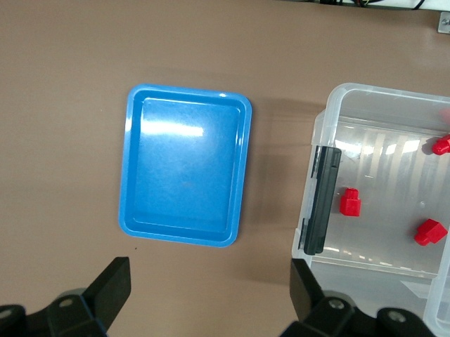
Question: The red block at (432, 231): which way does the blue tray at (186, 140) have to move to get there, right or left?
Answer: Right

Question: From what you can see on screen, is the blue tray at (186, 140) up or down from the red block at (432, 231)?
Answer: Up

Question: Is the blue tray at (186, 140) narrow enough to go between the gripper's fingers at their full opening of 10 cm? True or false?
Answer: False

